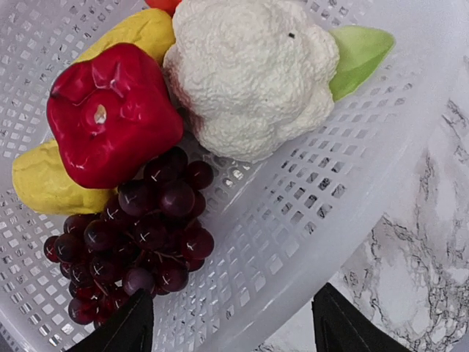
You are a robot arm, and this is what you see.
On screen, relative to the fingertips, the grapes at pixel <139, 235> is higher.
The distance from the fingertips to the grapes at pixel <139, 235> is 66 mm.
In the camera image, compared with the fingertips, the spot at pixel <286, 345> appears lower.
